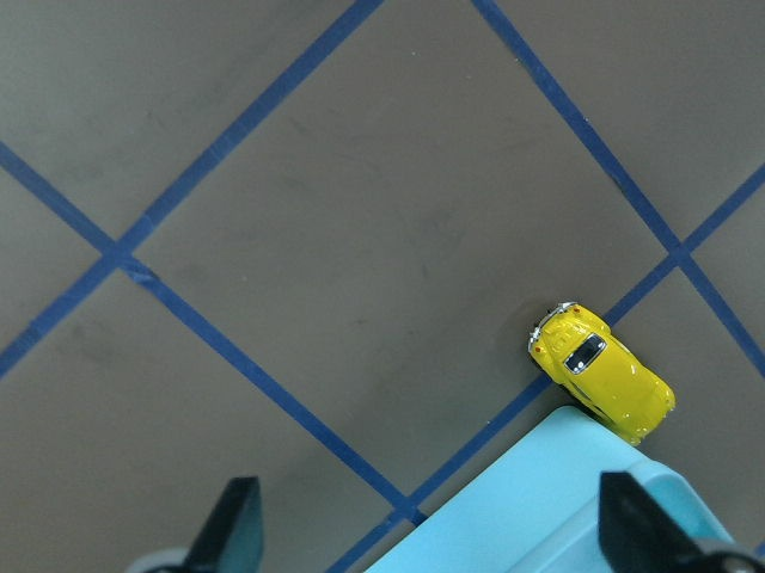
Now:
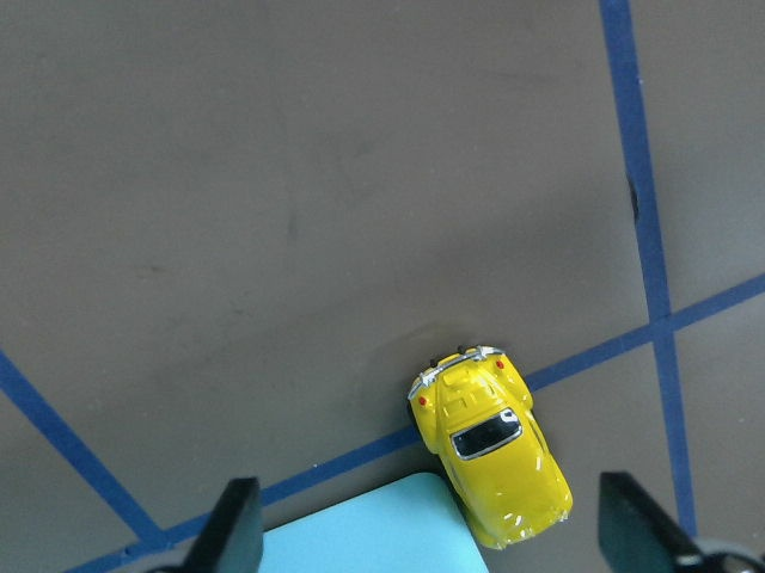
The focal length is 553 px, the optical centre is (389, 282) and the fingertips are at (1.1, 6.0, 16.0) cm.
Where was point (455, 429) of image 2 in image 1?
[564, 357]
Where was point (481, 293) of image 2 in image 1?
[547, 272]
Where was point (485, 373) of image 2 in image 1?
[570, 318]
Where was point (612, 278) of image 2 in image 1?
[628, 235]
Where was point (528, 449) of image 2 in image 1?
[619, 358]
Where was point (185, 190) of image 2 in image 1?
[364, 273]
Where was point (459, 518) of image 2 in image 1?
[603, 429]
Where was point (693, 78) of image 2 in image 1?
[616, 104]
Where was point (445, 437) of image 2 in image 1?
[560, 365]
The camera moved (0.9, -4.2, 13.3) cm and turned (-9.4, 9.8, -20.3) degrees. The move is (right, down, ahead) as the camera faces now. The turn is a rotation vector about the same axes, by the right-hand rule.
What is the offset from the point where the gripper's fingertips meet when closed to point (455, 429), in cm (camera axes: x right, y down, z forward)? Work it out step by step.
Same point in image 1: (564, 357)
Lens distortion: small
With the camera's turn undone = (564, 357) rotated by (9.4, -9.8, 20.3) degrees = (445, 303)
Disparity in y = 303 - 429 = -126 px
Pixels from centre = 303 - 282 = 21 px
Depth = (focal length × move down - pixels from centre × move ahead) / disparity = (553 × (-4.2) - 21 × 13.3) / (-126) = (-2322.6 - 279.3) / (-126) = -2601.9 / (-126) = 20.7 cm
Right of the camera = (x - centre x) × depth / focal length = (455 - 389) × 20.7 / 553 = 2.5 cm
Down from the camera = (y - centre y) × depth / focal length = (429 - 282) × 20.7 / 553 = 5.5 cm
Offset = (right, down, depth) - fingertips = (2.5, 5.5, 20.7) - (1.1, 6.0, 16.0) = (1.4, -0.5, 4.7) cm
Would closing now pinch that exact spot? no
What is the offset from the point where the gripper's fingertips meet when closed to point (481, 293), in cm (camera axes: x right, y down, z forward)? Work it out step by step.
Same point in image 1: (547, 272)
Lens distortion: small
With the camera's turn undone = (547, 272) rotated by (9.4, -9.8, 20.3) degrees = (461, 222)
Disparity in y = 222 - 293 = -71 px
Pixels from centre = 222 - 282 = -60 px
Depth = (focal length × move down - pixels from centre × move ahead) / disparity = (553 × (-4.2) - (-60) × 13.3) / (-71) = (-2322.6 - (-798)) / (-71) = -1524.6 / (-71) = 21.5 cm
Right of the camera = (x - centre x) × depth / focal length = (481 - 389) × 21.5 / 553 = 3.6 cm
Down from the camera = (y - centre y) × depth / focal length = (293 - 282) × 21.5 / 553 = 0.4 cm
Offset = (right, down, depth) - fingertips = (3.6, 0.4, 21.5) - (1.1, 6.0, 16.0) = (2.5, -5.6, 5.5) cm
Would closing now pinch that exact spot? no
